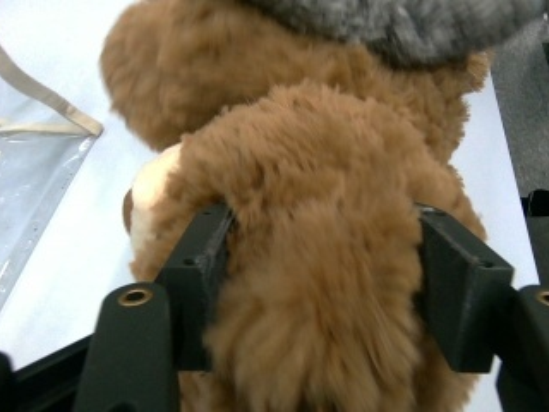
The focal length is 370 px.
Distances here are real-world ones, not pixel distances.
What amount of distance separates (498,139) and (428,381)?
20.7 cm

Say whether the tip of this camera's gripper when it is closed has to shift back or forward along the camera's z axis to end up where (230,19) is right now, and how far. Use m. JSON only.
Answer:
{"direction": "forward", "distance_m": 0.024}

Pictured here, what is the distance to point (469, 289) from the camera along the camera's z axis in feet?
0.226

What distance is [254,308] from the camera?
0.078 metres

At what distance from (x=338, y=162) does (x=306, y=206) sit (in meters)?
0.015

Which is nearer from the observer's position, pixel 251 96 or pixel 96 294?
pixel 251 96

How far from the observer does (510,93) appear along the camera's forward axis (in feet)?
3.720

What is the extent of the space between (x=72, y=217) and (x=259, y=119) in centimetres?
19.6

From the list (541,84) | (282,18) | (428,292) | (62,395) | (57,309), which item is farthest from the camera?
(541,84)

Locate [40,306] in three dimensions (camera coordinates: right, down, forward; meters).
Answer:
(-0.133, 0.057, 0.214)

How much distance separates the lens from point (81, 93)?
312 millimetres

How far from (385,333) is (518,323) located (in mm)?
25

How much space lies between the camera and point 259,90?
0.457 ft

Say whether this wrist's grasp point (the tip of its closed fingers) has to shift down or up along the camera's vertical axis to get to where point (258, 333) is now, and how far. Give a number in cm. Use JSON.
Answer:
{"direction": "down", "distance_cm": 1.8}

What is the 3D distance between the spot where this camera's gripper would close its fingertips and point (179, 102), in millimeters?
79

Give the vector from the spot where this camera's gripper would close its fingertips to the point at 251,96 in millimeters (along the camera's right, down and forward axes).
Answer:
(-22, -49, 28)

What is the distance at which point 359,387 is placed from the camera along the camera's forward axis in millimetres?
72

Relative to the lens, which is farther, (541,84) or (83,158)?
(541,84)

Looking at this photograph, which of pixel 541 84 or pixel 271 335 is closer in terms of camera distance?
pixel 271 335

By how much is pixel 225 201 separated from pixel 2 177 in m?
0.254

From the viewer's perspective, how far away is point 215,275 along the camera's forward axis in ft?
0.257

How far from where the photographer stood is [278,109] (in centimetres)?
10.2

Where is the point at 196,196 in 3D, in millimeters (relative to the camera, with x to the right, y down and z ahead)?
(-20, -2, 98)

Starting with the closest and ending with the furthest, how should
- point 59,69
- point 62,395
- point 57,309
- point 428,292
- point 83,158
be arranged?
point 62,395 < point 428,292 < point 57,309 < point 83,158 < point 59,69

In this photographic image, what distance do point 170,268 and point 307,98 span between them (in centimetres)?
6.1

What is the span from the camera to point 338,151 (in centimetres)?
9.4

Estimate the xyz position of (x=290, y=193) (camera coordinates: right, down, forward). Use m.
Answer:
(0.004, -0.003, 0.090)
